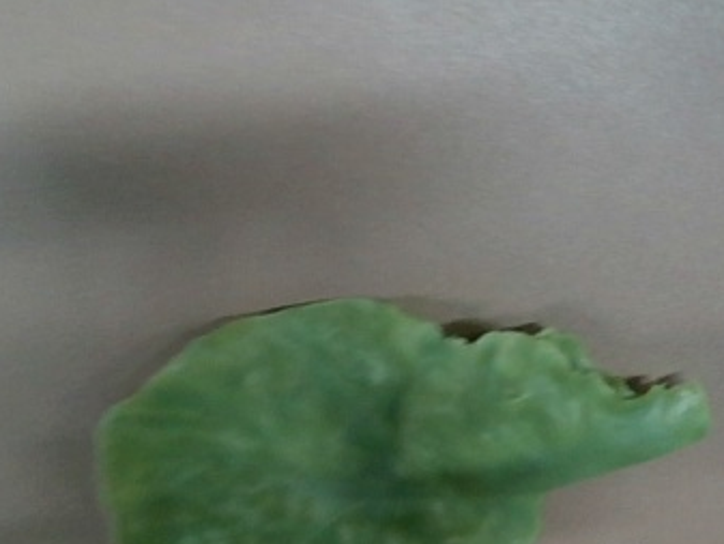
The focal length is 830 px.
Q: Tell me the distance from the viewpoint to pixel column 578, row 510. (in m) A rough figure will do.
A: 0.21 meters
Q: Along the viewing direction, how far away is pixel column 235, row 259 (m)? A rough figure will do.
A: 0.20 meters
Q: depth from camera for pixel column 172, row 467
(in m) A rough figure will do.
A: 0.21 meters
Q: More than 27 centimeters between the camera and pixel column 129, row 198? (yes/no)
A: no
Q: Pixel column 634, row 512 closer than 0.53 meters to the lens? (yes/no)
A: yes
